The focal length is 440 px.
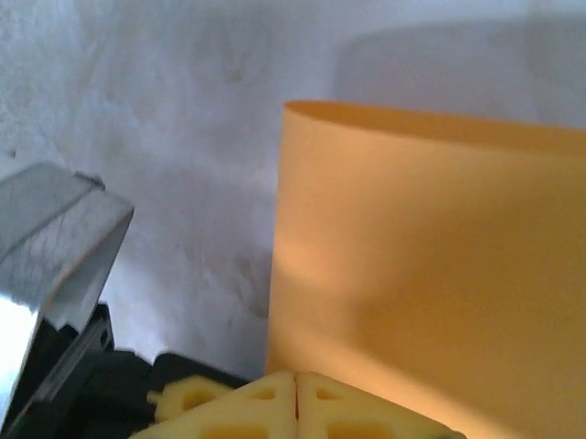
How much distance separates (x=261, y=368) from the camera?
15.7cm

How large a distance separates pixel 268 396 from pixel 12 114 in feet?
1.36

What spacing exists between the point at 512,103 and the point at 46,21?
1.070ft

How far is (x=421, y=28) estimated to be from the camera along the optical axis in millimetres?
106

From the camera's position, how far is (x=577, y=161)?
6.8 cm

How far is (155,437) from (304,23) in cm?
11.8

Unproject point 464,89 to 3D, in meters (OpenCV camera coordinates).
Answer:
(0.039, -0.030, 0.100)

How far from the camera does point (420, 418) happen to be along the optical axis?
0.07 meters

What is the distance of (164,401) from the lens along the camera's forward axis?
12.0cm

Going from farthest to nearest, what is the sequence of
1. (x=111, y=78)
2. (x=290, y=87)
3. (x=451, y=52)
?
(x=111, y=78) → (x=290, y=87) → (x=451, y=52)

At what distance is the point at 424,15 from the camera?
10.6 centimetres

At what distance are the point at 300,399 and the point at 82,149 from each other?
0.25 metres

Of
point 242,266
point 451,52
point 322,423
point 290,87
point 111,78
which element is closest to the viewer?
point 322,423

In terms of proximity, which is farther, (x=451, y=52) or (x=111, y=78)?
(x=111, y=78)

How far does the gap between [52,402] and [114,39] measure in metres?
0.19

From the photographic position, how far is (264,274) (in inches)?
6.01

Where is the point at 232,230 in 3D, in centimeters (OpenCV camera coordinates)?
(-2.3, 0.4, 16.5)

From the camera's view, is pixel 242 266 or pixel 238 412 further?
pixel 242 266

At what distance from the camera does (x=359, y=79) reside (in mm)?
120

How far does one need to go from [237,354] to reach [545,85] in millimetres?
134

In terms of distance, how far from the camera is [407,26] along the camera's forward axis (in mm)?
109

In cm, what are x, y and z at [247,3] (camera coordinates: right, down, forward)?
(-1.6, -7.5, 15.2)
